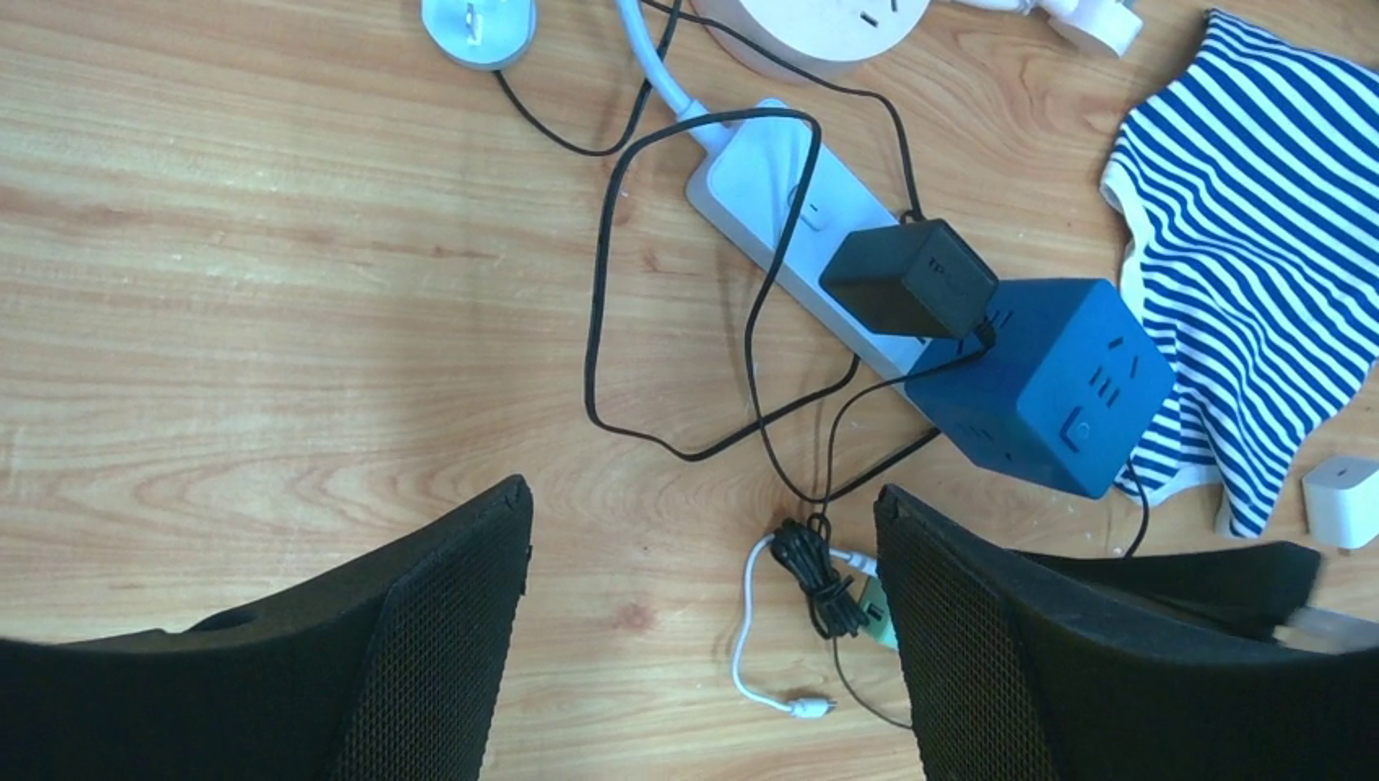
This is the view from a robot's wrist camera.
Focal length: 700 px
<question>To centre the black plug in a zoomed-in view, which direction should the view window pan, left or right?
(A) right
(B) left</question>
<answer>(A) right</answer>
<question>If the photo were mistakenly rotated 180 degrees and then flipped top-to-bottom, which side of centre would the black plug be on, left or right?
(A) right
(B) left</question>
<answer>(B) left</answer>
